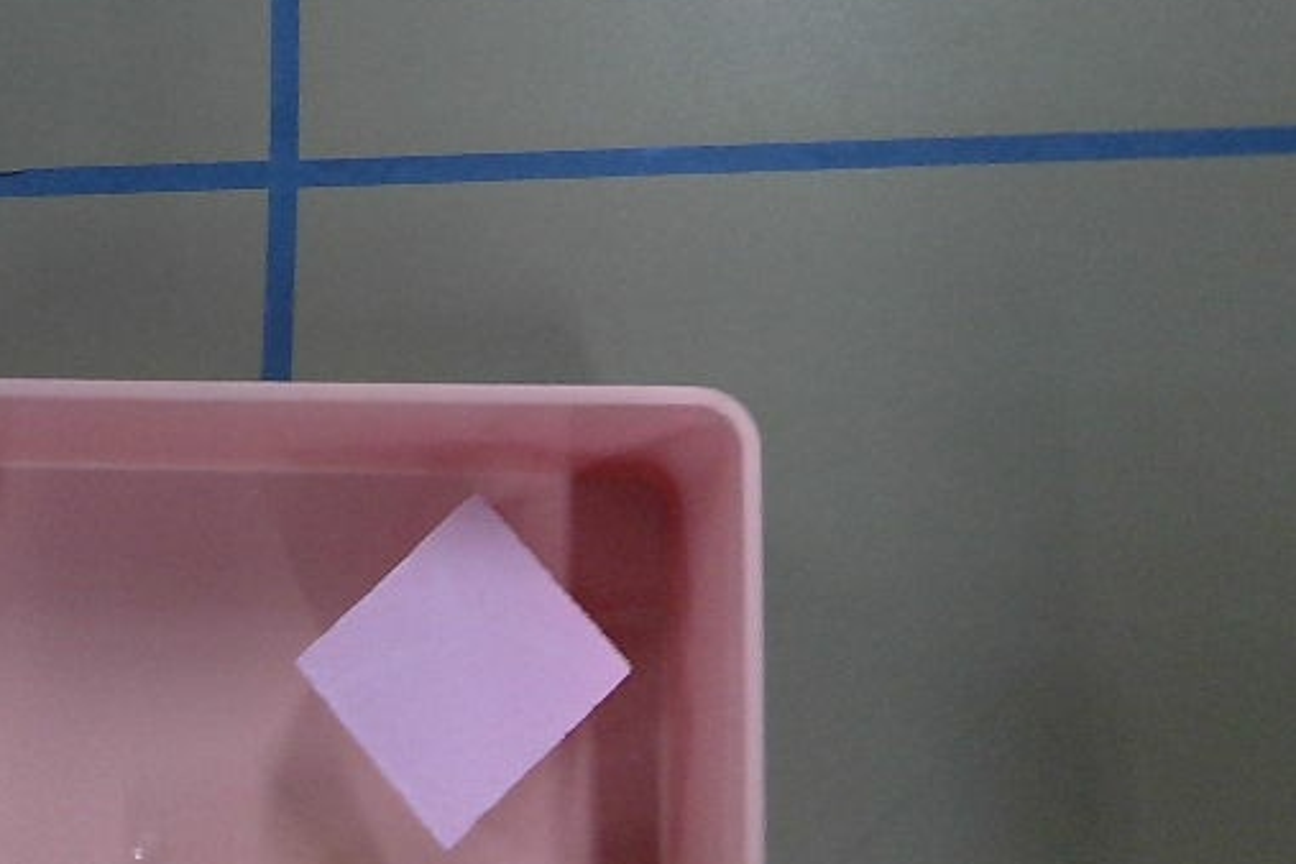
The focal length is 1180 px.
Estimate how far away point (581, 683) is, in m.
0.30
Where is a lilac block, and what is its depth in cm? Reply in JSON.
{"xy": [458, 668], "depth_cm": 30.3}
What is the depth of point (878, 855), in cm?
34.9
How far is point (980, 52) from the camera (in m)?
0.41
